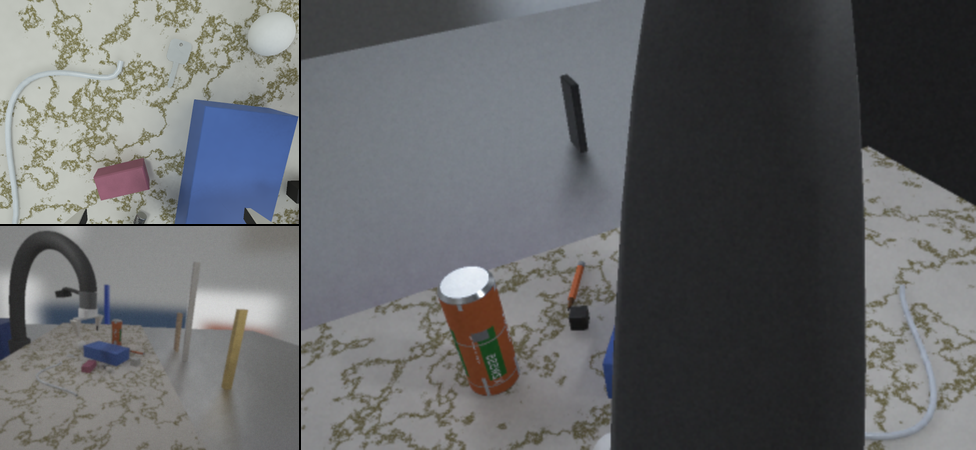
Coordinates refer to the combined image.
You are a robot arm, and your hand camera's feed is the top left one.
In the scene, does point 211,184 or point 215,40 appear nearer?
point 211,184

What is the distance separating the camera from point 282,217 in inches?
10.94

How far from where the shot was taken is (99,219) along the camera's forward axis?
0.914 feet

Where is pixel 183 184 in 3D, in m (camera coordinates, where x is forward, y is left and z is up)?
(0.253, -0.042, -0.089)

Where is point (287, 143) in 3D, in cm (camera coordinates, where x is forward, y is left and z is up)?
(20.4, -13.7, -3.1)

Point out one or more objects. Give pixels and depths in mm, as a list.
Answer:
- box (233, 162): 208 mm
- block (122, 179): 240 mm
- key (178, 56): 236 mm
- ball (271, 33): 195 mm

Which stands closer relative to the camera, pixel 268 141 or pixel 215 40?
pixel 268 141

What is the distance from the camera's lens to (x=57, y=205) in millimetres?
275

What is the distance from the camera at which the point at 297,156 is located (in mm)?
261

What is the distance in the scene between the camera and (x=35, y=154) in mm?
261

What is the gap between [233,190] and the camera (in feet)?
0.70

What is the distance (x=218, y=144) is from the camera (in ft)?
0.67

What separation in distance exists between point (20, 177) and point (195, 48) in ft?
0.89

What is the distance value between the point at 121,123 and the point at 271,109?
0.577 feet

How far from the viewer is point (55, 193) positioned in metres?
0.27

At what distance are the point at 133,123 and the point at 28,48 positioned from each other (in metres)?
0.15

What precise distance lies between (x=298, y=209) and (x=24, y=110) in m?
0.38

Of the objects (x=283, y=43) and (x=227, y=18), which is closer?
(x=283, y=43)
